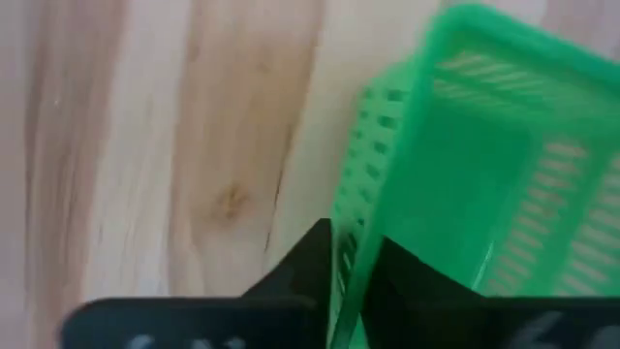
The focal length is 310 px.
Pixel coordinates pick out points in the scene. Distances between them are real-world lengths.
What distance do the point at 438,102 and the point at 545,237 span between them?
0.090m

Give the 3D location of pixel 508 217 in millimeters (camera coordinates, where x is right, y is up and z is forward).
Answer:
(103, -21, 164)

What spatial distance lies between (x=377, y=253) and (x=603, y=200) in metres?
0.135

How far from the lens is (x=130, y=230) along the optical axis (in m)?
0.141

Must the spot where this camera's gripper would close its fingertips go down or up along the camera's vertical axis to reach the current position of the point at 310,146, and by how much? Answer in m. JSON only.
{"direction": "up", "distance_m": 0.033}

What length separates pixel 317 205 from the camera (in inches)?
6.25

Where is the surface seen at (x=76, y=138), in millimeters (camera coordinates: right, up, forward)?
(-94, 16, 123)

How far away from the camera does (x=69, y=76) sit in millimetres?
116

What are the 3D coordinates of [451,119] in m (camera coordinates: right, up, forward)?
(0.064, 0.027, 0.143)

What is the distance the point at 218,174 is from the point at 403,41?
10.2 centimetres

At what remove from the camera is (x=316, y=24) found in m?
0.129

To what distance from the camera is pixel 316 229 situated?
96 millimetres

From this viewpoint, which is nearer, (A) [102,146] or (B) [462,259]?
(A) [102,146]

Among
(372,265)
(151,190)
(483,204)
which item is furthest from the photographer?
(483,204)

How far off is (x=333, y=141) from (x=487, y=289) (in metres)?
0.115

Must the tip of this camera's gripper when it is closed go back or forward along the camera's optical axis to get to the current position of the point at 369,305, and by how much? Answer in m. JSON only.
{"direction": "back", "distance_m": 0.030}

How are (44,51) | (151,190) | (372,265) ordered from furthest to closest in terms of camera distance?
(151,190), (44,51), (372,265)

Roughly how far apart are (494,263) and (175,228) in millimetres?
165

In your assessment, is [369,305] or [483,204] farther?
[483,204]

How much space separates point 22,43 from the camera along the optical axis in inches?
4.31

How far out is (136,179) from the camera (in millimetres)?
134

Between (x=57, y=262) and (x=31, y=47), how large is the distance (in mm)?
90

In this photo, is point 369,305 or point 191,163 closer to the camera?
point 369,305

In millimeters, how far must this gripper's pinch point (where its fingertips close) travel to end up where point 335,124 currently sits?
57

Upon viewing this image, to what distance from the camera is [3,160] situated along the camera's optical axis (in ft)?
0.395

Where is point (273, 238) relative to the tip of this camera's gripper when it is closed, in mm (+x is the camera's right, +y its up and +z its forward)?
(-30, -12, 50)

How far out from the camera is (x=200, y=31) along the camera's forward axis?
0.121 m
